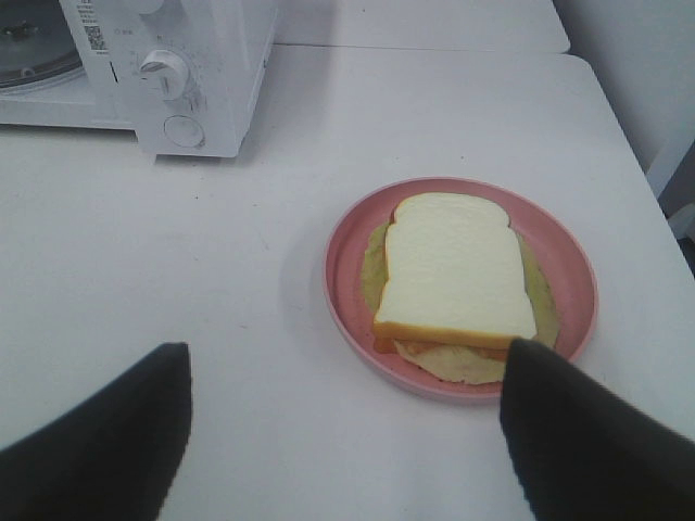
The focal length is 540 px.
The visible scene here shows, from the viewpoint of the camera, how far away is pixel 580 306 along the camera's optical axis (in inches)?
16.30

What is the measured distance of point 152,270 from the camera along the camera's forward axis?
45.3 centimetres

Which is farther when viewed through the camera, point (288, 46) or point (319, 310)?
point (288, 46)

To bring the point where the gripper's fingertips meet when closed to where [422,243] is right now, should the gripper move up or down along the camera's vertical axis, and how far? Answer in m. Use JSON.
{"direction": "up", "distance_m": 0.028}

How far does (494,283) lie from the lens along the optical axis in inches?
15.20

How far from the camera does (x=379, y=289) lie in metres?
0.397

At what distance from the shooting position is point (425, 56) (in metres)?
0.685

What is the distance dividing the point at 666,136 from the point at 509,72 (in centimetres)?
19.4

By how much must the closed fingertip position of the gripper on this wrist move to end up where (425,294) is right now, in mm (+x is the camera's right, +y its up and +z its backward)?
(54, -7, -260)

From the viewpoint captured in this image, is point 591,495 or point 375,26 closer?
point 591,495

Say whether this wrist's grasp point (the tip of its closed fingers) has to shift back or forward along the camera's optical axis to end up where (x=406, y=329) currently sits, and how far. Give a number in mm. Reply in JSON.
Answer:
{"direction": "forward", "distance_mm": 249}

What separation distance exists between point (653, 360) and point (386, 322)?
0.674 feet

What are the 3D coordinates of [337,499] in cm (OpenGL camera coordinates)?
(-0.6, -16.0, -33.6)

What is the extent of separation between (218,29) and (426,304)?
270 millimetres

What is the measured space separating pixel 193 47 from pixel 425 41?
14.49 inches

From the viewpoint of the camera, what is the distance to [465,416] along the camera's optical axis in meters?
0.372

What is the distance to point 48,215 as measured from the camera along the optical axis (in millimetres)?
494

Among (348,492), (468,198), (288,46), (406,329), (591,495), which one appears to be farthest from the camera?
(288,46)

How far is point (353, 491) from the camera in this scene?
339 millimetres

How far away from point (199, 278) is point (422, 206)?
19.2 cm

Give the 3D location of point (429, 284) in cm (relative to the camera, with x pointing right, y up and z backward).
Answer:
(5.8, -3.2, -38.5)

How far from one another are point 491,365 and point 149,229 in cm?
31.1

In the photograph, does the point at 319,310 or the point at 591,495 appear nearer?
the point at 591,495

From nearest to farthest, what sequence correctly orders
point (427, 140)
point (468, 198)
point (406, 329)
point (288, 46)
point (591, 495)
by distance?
1. point (591, 495)
2. point (406, 329)
3. point (468, 198)
4. point (427, 140)
5. point (288, 46)

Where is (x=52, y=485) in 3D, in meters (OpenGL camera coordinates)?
(-0.036, -0.030, -0.066)

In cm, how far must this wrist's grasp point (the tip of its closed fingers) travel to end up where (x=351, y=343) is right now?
26.7

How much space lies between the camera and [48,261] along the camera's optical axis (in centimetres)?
45.9
